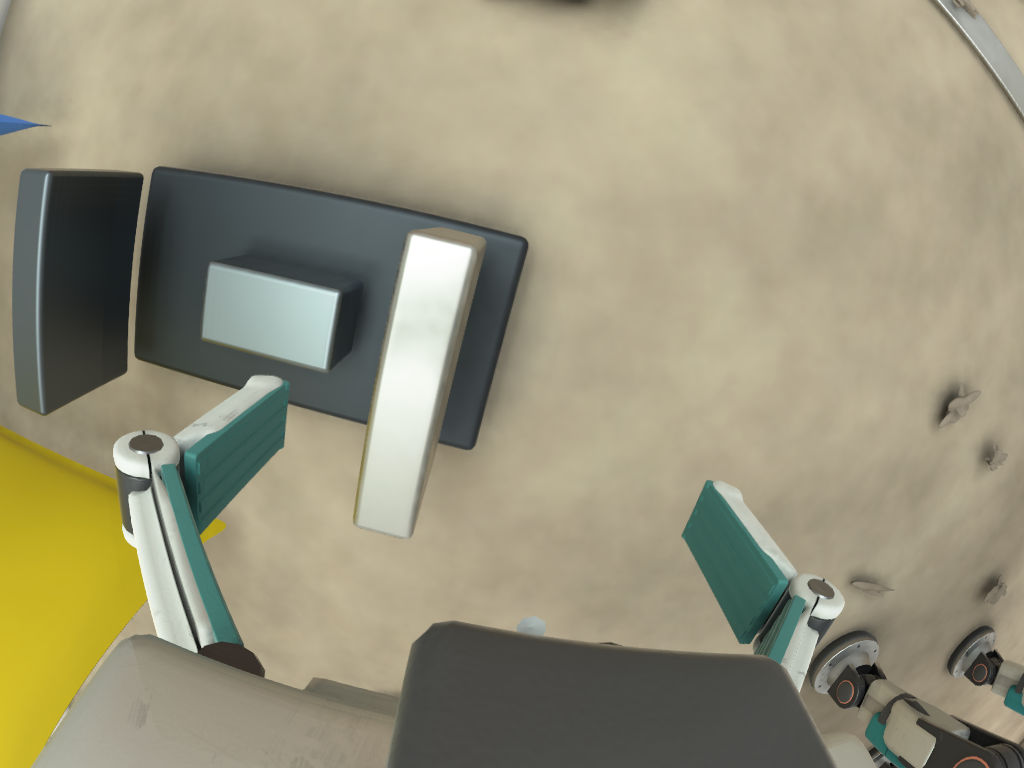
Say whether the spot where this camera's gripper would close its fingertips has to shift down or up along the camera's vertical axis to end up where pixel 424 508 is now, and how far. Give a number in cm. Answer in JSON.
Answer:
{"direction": "down", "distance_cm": 7.4}

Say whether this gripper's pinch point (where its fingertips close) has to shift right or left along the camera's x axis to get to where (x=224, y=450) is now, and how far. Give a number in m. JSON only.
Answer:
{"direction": "left", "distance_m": 0.068}

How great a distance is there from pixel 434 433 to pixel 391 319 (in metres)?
0.05

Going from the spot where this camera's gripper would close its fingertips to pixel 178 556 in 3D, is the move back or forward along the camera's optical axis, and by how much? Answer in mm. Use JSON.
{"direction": "back", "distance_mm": 95}

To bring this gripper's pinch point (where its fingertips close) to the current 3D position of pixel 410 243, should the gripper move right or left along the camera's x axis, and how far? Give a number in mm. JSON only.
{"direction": "left", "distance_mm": 34}

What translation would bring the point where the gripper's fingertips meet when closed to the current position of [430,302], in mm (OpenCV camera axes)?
(-27, -59, 31)

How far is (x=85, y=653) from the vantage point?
210mm

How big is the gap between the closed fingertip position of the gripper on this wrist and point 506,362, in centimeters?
20.9

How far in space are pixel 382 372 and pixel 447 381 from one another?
1.09 inches

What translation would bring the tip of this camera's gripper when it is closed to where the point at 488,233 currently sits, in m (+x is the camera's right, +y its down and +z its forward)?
(-0.009, -0.119, 0.141)

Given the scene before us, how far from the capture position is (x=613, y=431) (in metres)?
0.39

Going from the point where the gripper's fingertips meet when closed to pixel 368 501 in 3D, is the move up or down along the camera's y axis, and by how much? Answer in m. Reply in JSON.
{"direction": "down", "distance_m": 0.027}

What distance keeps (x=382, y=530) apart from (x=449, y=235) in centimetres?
13.7

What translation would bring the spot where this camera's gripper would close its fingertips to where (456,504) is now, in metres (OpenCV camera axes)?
(-0.040, 0.070, 0.241)

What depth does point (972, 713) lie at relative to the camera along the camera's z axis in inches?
23.82

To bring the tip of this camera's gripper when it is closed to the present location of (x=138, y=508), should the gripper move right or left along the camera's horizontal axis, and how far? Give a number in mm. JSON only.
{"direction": "left", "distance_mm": 75}

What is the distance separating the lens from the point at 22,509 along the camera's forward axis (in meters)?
0.27

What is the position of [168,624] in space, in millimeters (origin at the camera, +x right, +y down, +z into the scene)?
(-57, 40, 67)

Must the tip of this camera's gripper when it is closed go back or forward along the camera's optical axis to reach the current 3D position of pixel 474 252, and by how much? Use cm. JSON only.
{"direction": "forward", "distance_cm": 2.6}

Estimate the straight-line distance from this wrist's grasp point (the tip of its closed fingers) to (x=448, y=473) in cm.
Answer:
24.0
